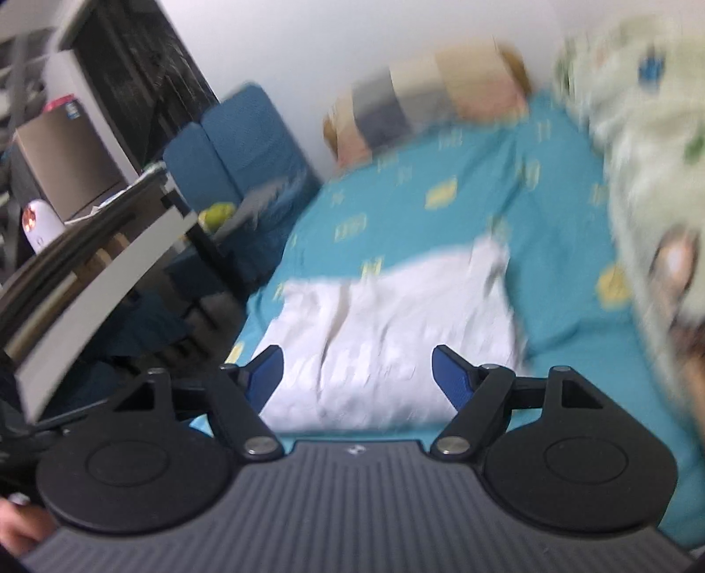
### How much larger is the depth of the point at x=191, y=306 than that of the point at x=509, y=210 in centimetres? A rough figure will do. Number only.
112

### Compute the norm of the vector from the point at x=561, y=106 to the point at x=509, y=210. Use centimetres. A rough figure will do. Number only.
45

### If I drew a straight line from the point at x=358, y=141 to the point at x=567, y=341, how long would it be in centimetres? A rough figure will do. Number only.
95

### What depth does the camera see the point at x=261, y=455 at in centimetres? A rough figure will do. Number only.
5

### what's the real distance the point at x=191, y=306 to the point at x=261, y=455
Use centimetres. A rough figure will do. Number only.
179

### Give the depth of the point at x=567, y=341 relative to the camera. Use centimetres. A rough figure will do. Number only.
26

